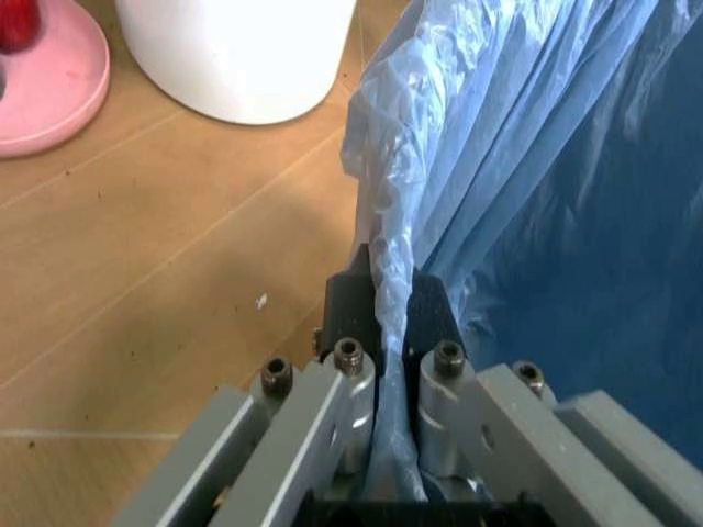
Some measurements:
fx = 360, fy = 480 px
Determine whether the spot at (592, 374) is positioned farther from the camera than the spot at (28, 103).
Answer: No
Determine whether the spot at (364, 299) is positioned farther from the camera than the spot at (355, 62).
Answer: No
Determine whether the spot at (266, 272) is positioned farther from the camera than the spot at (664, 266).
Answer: Yes
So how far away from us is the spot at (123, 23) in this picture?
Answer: Approximately 48.4 centimeters
